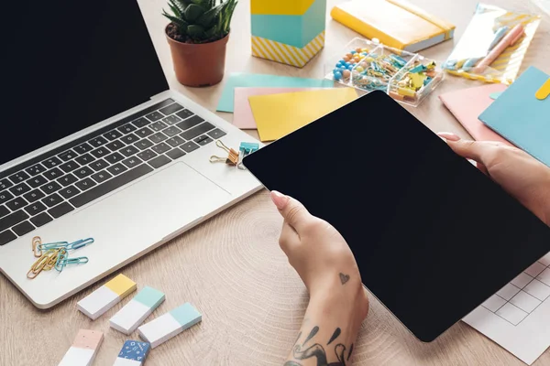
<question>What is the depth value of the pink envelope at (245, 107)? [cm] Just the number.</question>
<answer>115.1</answer>
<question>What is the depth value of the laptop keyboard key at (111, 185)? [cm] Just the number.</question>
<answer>101.2</answer>
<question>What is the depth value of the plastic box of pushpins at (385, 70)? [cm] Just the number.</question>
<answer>120.1</answer>
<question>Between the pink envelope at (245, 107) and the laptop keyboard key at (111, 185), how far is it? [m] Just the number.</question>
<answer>0.229</answer>
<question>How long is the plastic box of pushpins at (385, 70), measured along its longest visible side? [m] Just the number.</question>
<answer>0.154</answer>
